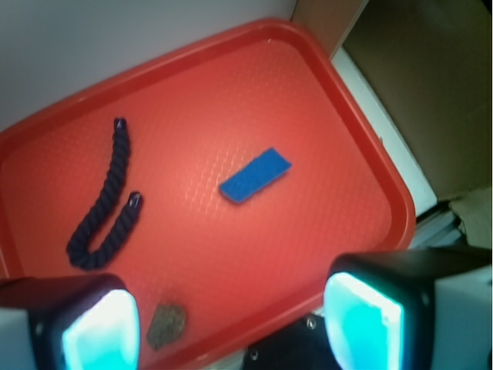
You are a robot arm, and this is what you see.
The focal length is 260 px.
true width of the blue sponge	0.028 m.
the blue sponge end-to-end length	0.071 m.
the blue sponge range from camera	0.259 m.
